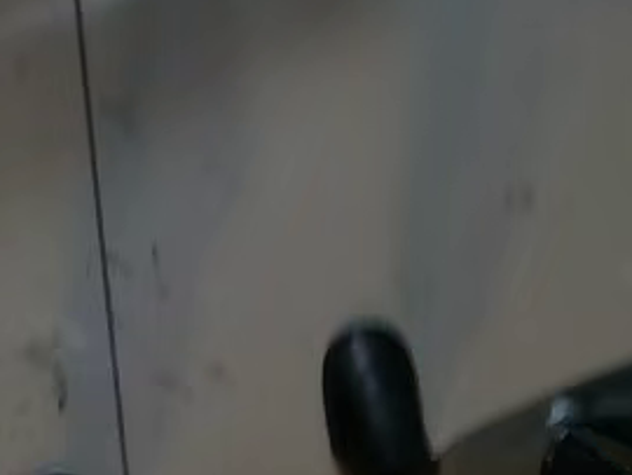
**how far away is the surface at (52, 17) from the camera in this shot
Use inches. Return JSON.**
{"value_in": 23.6}

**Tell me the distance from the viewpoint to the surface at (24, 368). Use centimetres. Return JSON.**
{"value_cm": 59.5}

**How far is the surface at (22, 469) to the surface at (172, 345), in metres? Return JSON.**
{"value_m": 0.130}

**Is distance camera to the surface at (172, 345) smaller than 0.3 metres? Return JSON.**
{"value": false}

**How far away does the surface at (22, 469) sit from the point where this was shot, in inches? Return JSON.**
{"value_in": 23.3}

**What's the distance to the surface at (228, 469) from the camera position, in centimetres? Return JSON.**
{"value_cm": 63.4}

